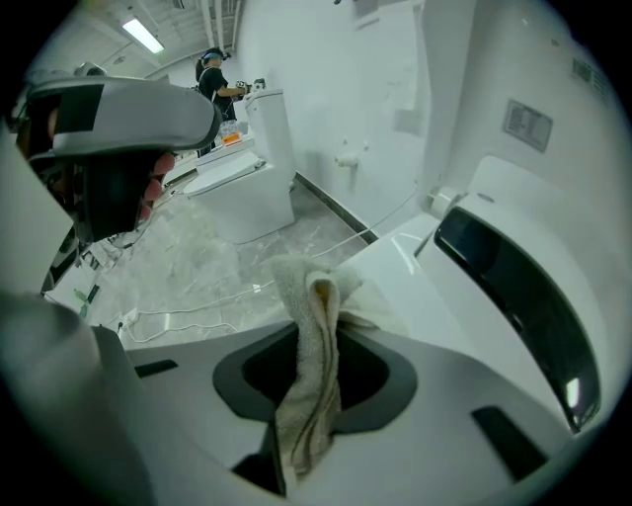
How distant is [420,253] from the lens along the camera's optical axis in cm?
12.4

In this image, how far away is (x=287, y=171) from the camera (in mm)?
691

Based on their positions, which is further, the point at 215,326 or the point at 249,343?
the point at 215,326

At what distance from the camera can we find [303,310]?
0.319 feet

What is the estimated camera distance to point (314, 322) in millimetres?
95

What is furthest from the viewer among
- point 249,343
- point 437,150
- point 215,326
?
point 215,326

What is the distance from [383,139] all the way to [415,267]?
1.662 ft

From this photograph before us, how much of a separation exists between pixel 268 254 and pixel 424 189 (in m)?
0.773

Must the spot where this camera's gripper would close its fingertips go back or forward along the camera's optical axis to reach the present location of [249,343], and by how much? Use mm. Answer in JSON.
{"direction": "back", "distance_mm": 38}

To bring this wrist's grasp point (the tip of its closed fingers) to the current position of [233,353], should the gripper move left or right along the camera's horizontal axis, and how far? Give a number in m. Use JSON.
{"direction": "left", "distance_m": 0.034}

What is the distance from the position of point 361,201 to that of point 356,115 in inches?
14.77

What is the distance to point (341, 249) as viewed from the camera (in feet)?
2.550

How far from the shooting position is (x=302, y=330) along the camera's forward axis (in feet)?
0.308

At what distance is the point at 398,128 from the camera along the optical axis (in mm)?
346

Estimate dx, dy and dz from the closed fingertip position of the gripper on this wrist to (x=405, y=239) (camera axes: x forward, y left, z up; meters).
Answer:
(0.029, -0.094, 0.064)

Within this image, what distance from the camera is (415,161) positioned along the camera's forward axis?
0.356 metres

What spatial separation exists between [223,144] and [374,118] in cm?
123.1

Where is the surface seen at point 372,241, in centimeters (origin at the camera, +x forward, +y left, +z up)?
(72.8, -27.8, 4.4)

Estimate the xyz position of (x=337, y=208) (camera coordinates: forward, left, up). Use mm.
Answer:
(927, -124, 270)

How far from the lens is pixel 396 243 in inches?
5.49

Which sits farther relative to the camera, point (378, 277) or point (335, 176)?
point (335, 176)

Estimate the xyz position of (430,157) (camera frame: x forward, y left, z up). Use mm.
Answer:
(116, -115, 95)

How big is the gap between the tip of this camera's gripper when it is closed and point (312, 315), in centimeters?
1.4

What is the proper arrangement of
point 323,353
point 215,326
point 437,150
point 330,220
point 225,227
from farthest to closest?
point 330,220, point 225,227, point 215,326, point 437,150, point 323,353

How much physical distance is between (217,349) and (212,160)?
1397 mm

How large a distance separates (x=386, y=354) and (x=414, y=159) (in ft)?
1.652

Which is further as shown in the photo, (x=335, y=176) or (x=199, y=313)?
(x=335, y=176)
